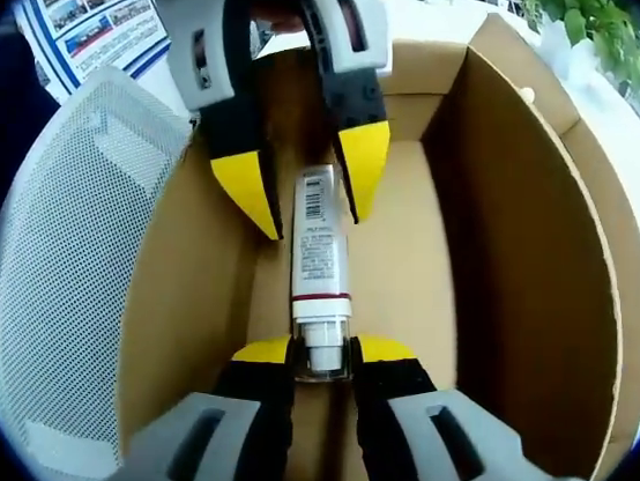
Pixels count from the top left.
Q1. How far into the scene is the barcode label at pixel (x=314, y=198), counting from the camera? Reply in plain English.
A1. 5.6 inches from the camera.

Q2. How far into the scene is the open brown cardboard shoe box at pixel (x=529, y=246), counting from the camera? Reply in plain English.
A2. 3.0 inches, roughly.

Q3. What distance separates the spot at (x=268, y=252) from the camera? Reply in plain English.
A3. About 6.2 inches from the camera.

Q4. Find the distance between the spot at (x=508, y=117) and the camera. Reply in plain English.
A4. 3.2 inches, roughly.

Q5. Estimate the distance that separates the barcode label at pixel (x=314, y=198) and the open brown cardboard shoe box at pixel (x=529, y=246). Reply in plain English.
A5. It's about 4.6 inches.

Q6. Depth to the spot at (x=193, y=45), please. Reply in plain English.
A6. Roughly 2.4 inches from the viewpoint.

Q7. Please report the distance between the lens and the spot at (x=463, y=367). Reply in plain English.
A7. 4.0 inches.

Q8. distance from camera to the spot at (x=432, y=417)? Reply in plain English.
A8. It's 1.9 inches away.

